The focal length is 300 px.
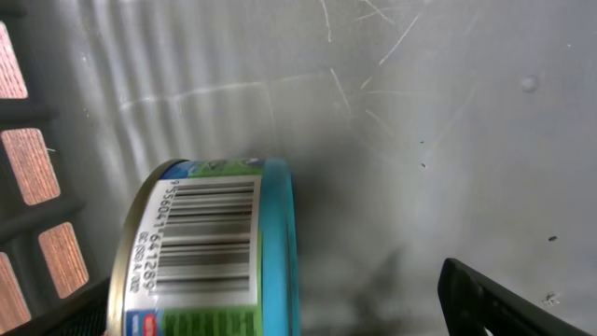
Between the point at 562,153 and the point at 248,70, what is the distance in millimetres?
132

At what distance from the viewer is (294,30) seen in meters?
0.115

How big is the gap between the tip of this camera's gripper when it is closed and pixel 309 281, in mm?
44

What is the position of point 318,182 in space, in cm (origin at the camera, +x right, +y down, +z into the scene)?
(0.8, 0.6, 12.9)

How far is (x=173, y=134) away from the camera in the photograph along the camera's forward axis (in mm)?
127

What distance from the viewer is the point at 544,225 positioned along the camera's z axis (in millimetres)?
128

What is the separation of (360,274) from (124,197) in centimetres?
10.9

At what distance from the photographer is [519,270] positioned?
0.428 ft

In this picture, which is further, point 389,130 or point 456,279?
point 389,130

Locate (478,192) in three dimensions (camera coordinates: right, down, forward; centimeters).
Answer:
(7.6, 1.0, 12.7)

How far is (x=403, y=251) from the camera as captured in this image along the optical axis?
0.133m

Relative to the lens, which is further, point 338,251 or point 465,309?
point 338,251

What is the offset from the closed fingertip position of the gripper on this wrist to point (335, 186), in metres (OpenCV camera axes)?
(0.016, -0.026, 0.034)

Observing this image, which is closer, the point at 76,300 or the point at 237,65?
the point at 76,300

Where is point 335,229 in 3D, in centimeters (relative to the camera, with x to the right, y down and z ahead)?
(1.6, 2.6, 13.2)

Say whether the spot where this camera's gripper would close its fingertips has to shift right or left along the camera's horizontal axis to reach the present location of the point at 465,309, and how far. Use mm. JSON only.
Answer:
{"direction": "right", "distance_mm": 45}

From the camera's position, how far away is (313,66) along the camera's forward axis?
11.8cm

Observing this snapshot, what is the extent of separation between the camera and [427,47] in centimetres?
11.5

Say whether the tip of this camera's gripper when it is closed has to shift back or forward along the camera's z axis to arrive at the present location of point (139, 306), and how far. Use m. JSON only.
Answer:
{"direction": "back", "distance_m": 0.033}

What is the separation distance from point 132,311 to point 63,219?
3.13 inches

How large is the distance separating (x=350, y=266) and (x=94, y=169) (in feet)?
0.383

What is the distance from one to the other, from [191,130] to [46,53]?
60 millimetres

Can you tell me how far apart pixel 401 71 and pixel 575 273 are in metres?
0.116

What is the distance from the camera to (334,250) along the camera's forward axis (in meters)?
0.134

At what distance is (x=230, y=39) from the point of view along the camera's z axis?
11.7 cm
